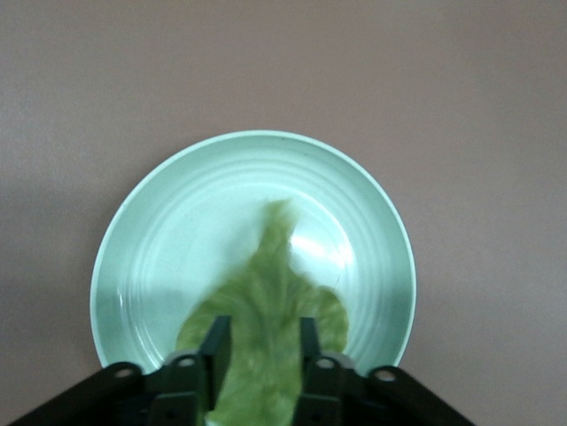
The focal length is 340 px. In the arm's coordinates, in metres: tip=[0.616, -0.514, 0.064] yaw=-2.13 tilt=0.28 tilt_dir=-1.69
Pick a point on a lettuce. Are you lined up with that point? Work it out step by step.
Lettuce: at (266, 293)
Spot straight below the gripper: (250, 321)
Error right in the image ≈ 0.011 m
Error up in the image ≈ 0.015 m
Image right, in the arm's axes = (cos(yaw), sin(yaw)) = (cos(-2.13), sin(-2.13)) = (-0.531, -0.848)
Image up, in the arm's axes = (-sin(yaw), cos(yaw)) = (0.848, -0.531)
Move = error right × image right + error up × image up = 0.011 × (-0.531, -0.848) + 0.015 × (0.848, -0.531) = (0.007, -0.017) m
New position = tip + move = (0.616, -0.514) + (0.007, -0.017) = (0.623, -0.531) m
Length of the move = √(0.007² + (-0.017)²) = 0.018 m
Lined up (within 0.02 m)? 0.018 < 0.02, so yes
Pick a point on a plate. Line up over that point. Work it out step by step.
Plate: at (169, 231)
Spot straight below the gripper: (250, 321)
Error right in the image ≈ -0.048 m
Error up in the image ≈ 0.055 m
Image right, in the arm's axes = (cos(yaw), sin(yaw)) = (cos(-2.13), sin(-2.13)) = (-0.531, -0.848)
Image up, in the arm's axes = (-sin(yaw), cos(yaw)) = (0.848, -0.531)
Move = error right × image right + error up × image up = -0.048 × (-0.531, -0.848) + 0.055 × (0.848, -0.531) = (0.072, 0.011) m
New position = tip + move = (0.616, -0.514) + (0.072, 0.011) = (0.688, -0.503) m
Length of the move = √(0.072² + 0.011²) = 0.073 m
Lined up before moving (within 0.02 m)? 0.073 ≥ 0.02, so no
